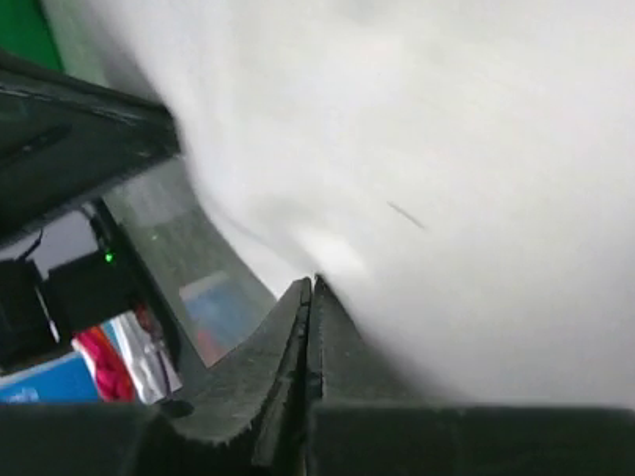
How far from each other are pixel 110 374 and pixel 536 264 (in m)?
0.71

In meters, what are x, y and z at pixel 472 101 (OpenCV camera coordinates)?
(0.019, -0.017, 0.075)

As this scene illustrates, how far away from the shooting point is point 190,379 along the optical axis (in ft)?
1.68

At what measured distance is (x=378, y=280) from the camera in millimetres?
120

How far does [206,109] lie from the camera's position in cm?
16.2

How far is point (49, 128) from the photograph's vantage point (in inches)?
7.66

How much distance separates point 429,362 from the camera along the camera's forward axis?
4.54 inches

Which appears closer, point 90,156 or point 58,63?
point 90,156

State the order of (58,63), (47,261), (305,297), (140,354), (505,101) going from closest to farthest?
(505,101) < (305,297) < (58,63) < (47,261) < (140,354)

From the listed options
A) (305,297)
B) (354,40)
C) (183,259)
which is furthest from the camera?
(183,259)

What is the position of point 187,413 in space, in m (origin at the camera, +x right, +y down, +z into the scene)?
(-0.015, 0.020, 0.072)

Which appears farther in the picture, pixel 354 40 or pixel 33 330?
pixel 33 330

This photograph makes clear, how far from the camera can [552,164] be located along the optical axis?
6.8 centimetres

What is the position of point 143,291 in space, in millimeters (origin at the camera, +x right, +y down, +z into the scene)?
(-140, 43, 504)

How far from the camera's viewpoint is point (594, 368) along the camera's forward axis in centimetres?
7.6

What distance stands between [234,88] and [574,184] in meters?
0.09

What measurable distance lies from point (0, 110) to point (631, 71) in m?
0.19

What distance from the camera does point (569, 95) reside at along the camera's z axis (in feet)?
0.20

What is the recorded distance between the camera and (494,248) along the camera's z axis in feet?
0.28

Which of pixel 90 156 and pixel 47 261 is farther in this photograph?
pixel 47 261

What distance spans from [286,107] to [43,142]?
0.11 meters

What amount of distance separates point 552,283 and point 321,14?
54 millimetres

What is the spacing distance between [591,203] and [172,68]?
0.458 feet
